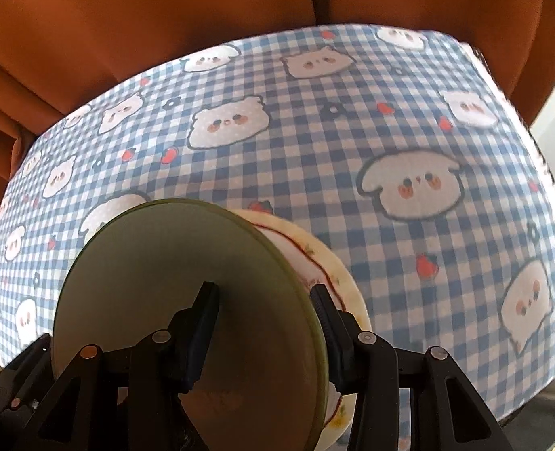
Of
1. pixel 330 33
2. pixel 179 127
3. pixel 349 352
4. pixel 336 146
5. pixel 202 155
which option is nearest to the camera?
pixel 349 352

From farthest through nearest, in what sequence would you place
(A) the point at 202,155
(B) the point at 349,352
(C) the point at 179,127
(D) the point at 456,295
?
(C) the point at 179,127, (A) the point at 202,155, (D) the point at 456,295, (B) the point at 349,352

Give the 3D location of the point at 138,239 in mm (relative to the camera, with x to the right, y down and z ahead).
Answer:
(-65, 6, 103)

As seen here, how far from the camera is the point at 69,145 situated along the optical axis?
34.1cm

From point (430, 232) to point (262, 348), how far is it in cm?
18.1

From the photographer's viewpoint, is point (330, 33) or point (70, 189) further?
point (330, 33)

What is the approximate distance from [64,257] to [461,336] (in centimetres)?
45.9

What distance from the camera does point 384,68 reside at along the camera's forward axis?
0.924 ft

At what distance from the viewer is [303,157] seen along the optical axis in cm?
23.9

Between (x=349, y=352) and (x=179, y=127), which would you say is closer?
(x=349, y=352)

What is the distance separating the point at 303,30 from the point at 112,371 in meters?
0.462

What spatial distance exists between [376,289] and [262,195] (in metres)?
0.130

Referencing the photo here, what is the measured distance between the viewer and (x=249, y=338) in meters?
0.097

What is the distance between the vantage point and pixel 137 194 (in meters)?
0.257

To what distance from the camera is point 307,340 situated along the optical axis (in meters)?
0.069

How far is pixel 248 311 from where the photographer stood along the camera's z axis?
97 millimetres

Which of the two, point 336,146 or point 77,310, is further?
point 336,146

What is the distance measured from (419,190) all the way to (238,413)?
228 mm

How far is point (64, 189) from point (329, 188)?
0.403m

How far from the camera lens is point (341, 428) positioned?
0.376 feet

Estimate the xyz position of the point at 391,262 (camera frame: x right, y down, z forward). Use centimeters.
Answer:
(9.5, 3.1, 19.0)

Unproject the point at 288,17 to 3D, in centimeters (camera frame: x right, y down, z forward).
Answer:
(2.4, -34.8, 31.0)

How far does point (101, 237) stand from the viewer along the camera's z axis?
96 mm
